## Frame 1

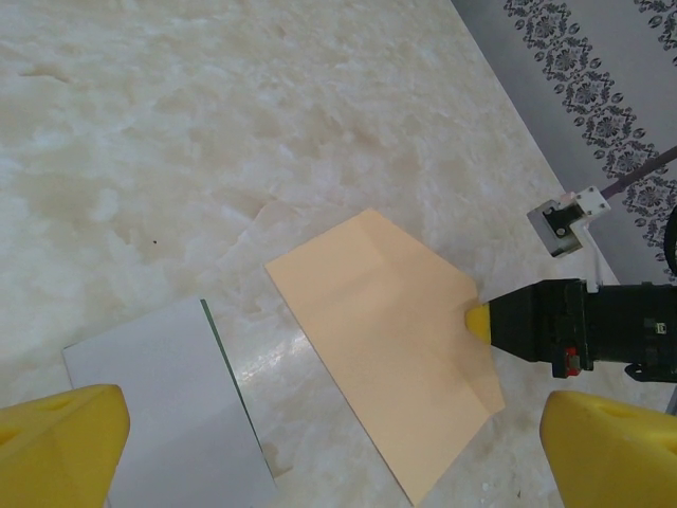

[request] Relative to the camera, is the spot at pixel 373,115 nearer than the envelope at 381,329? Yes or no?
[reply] no
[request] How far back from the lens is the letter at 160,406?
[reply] about 25.5 centimetres
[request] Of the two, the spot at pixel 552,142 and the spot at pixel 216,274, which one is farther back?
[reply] the spot at pixel 552,142
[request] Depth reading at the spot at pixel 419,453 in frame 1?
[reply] about 33.6 centimetres
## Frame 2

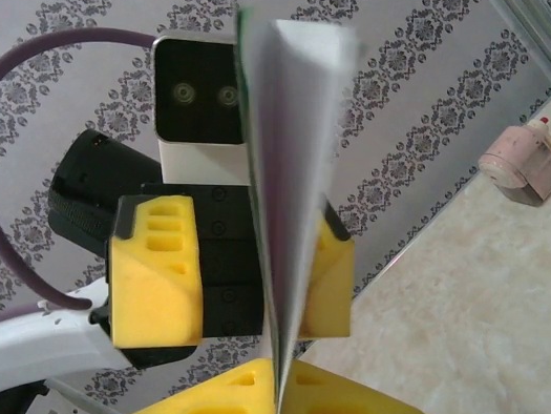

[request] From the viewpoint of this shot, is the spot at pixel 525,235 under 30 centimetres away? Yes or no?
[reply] no
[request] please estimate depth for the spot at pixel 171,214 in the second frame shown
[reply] about 14.7 centimetres
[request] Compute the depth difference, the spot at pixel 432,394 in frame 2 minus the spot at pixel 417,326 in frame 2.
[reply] about -8.8 centimetres
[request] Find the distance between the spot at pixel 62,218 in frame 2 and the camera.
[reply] about 25.2 centimetres
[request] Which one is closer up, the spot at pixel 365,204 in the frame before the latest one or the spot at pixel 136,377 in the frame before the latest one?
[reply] the spot at pixel 136,377 in the frame before the latest one
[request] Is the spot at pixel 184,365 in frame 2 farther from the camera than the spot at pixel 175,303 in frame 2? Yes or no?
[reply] yes
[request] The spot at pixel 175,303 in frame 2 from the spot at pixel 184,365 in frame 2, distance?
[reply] about 74.0 centimetres
